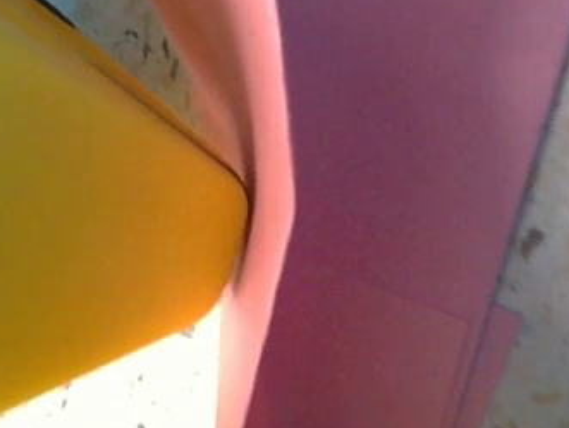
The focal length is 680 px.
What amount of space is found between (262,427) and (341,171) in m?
0.04

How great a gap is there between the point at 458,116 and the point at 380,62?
1.2 centimetres

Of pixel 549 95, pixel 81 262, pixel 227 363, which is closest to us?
pixel 81 262

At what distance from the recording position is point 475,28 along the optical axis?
0.08 m

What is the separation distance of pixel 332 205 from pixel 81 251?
0.04 meters

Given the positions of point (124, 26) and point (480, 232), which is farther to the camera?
point (124, 26)

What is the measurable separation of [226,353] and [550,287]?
0.152 ft

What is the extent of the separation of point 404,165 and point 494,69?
0.01 metres

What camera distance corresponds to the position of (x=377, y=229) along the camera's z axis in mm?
86

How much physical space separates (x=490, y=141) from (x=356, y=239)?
20mm

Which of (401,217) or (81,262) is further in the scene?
(401,217)

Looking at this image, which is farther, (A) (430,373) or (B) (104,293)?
(A) (430,373)

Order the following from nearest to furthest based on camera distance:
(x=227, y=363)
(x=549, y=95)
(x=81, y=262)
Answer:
(x=81, y=262)
(x=549, y=95)
(x=227, y=363)

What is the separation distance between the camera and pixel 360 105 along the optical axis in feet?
0.28

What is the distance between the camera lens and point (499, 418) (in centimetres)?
8.1

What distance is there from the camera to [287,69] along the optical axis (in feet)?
0.30

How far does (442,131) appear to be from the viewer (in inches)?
3.22

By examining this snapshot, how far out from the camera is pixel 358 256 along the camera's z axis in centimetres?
8.7

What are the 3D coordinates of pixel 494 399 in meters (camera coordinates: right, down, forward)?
(0.025, 0.022, 0.081)

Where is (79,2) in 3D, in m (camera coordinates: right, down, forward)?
(-0.034, -0.035, 0.112)

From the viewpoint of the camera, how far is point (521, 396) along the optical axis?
0.08 meters

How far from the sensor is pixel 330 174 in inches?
3.47

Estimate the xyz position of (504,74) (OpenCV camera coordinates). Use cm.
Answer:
(2.5, -1.6, 7.8)
